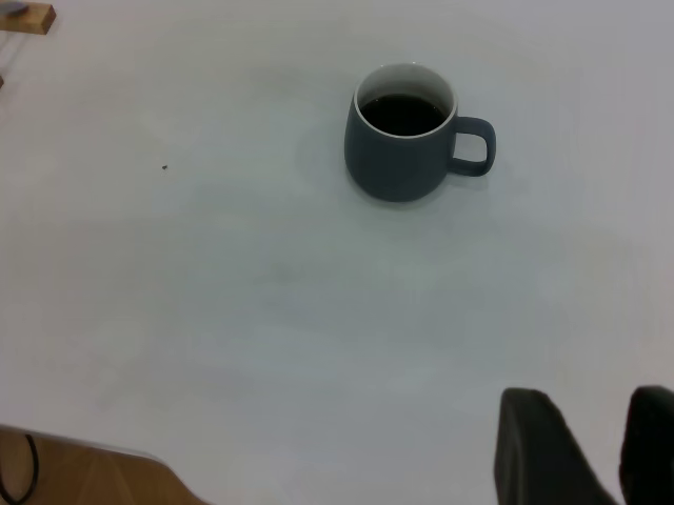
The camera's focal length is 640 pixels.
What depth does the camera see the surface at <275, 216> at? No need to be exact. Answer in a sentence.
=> Its depth is about 56 cm.
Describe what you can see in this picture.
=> A dark grey mug with dark liquid in it sits on a pale tabletop, with black gripper fingers at the lower right and a bit of a wooden object at the top left corner.
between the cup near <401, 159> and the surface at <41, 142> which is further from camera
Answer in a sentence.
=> The surface at <41, 142> sits farther back.
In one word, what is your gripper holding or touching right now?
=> Nothing
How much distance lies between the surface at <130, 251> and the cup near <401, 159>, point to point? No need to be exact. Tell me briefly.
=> Estimated: 24 cm.
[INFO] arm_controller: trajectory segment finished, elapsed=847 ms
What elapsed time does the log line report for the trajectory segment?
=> The log reports an elapsed time of 847 ms.
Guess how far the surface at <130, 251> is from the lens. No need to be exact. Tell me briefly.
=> Around 54 cm.
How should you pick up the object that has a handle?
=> Grip it gently and keep it upright so the dark liquid inside doesn't spill.
